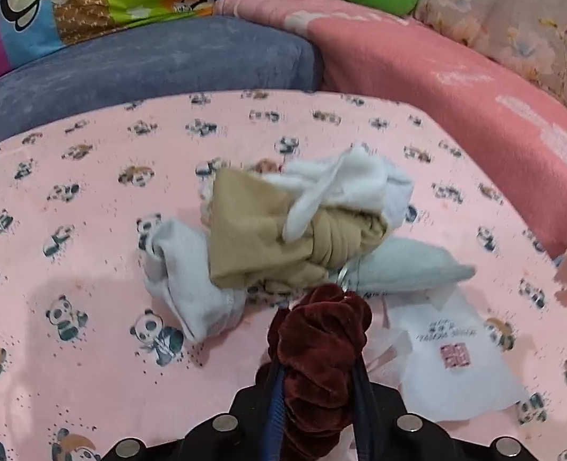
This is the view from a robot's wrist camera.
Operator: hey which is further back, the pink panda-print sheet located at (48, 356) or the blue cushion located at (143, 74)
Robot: the blue cushion
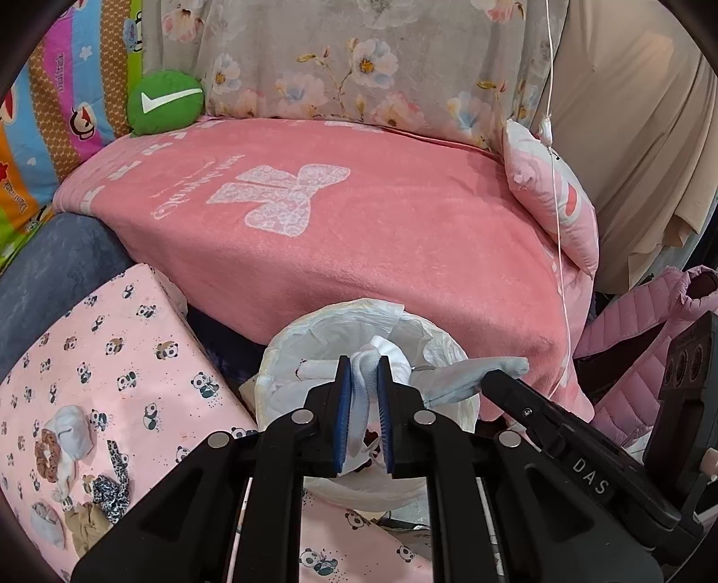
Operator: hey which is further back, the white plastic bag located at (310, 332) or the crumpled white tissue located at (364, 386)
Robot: the white plastic bag
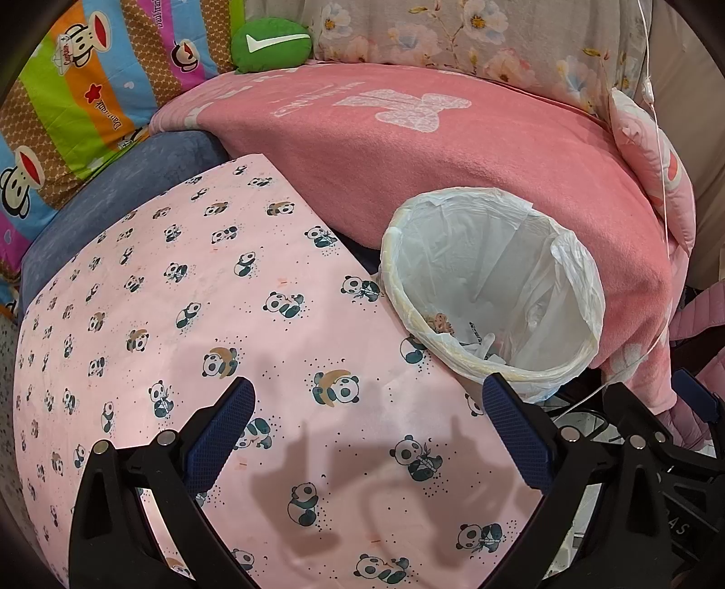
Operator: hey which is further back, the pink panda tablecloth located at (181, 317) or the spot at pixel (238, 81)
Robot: the spot at pixel (238, 81)
